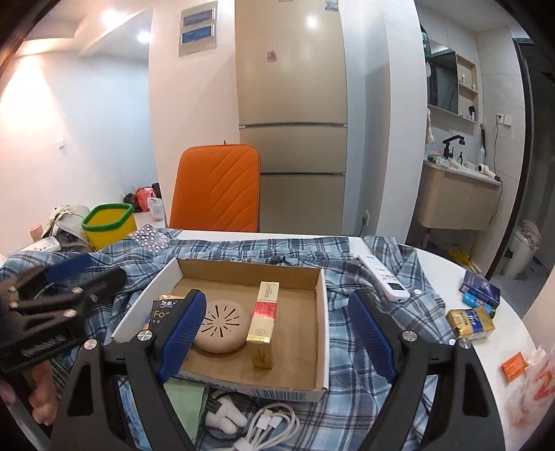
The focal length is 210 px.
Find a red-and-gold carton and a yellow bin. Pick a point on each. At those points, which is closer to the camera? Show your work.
Red-and-gold carton: at (264, 322), depth ≈ 19.7 cm
Yellow bin: at (109, 225), depth ≈ 34.8 cm
Compare the depths: 19.7 < 34.8
Closer: red-and-gold carton
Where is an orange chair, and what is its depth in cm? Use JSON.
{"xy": [216, 189], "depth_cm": 64.5}
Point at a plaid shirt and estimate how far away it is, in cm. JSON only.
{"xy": [346, 361], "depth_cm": 20.0}
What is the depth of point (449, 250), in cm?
155.4
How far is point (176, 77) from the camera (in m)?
1.183
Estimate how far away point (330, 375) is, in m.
0.195
